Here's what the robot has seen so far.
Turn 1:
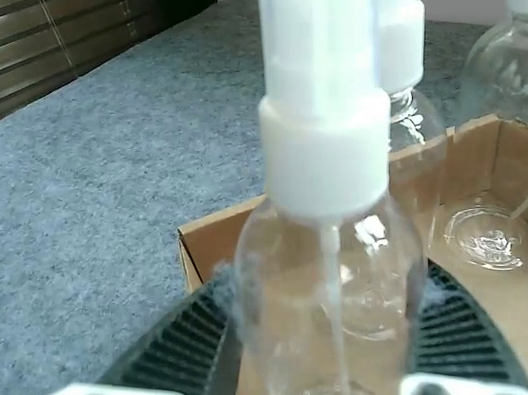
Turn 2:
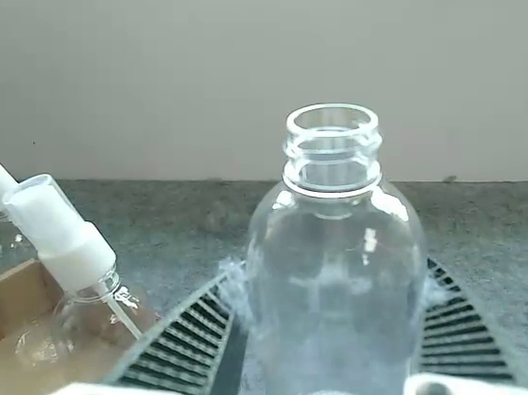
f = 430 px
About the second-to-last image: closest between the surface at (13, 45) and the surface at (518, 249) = the surface at (518, 249)
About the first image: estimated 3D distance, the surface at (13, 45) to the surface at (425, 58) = 14 in
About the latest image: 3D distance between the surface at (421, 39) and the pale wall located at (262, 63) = 6 in
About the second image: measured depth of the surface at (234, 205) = 17 in
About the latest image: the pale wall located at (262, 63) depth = 17 in
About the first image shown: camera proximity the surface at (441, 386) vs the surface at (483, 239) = the surface at (441, 386)
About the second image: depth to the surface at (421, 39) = 16 in
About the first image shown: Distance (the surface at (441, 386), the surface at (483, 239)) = 5 in
